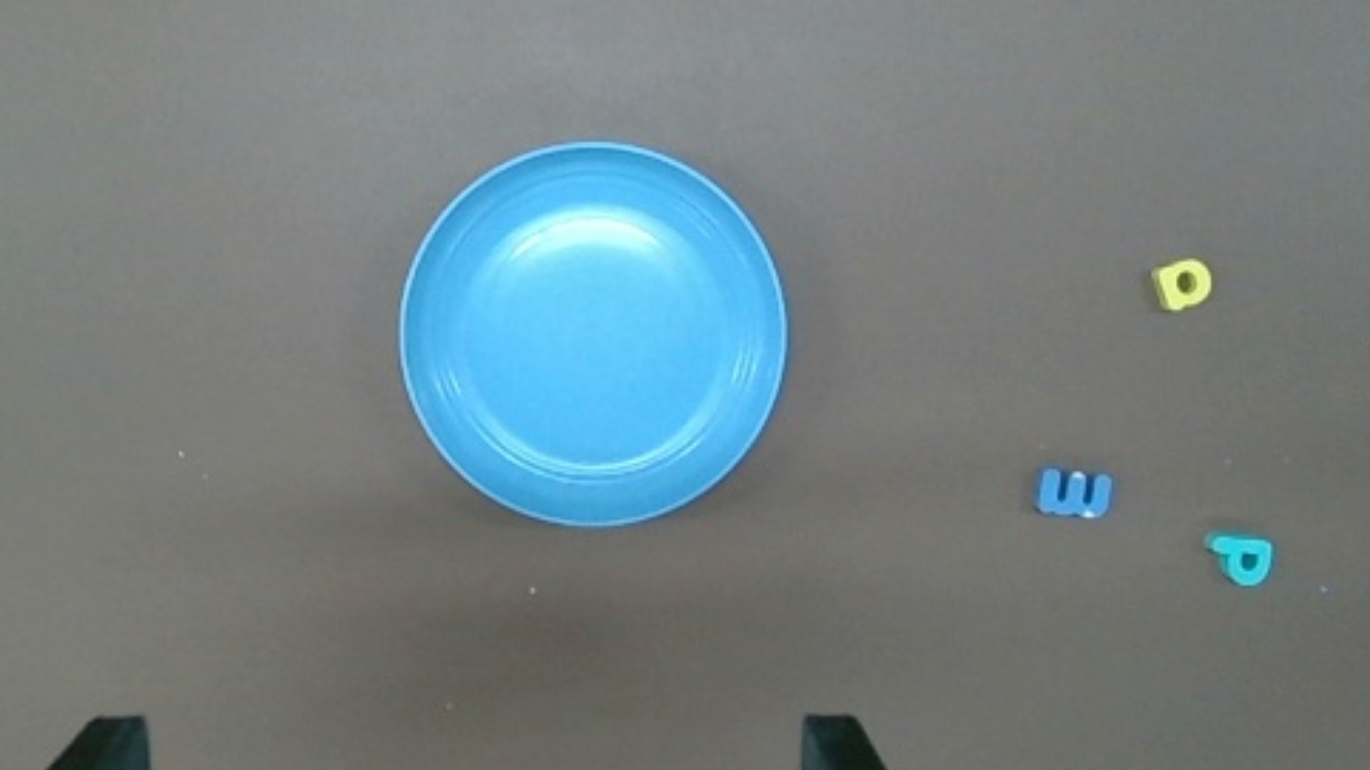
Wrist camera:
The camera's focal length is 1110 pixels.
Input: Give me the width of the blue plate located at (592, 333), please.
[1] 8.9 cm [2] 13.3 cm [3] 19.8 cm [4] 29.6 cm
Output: 3
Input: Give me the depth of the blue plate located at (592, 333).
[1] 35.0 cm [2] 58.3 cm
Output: 2
